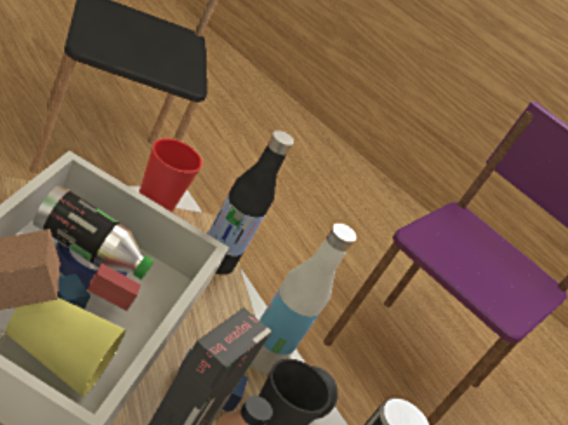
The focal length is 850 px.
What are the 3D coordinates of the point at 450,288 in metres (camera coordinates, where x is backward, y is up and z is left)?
(-2.317, -0.206, -0.445)

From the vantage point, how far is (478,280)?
94.00 inches

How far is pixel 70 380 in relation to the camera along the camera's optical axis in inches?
35.60

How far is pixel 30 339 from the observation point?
0.903 metres

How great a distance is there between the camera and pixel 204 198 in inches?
115.05

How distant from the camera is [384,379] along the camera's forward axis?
262.4cm

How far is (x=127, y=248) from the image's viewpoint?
104.8 centimetres

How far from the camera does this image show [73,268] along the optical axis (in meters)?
1.052

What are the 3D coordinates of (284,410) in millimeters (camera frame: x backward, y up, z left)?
(-943, -221, 0)

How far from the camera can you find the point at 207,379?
84.8cm

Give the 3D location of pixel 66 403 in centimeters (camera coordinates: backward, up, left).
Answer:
(-83.5, -19.3, 21.9)

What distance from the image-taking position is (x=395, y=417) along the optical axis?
3.187 ft
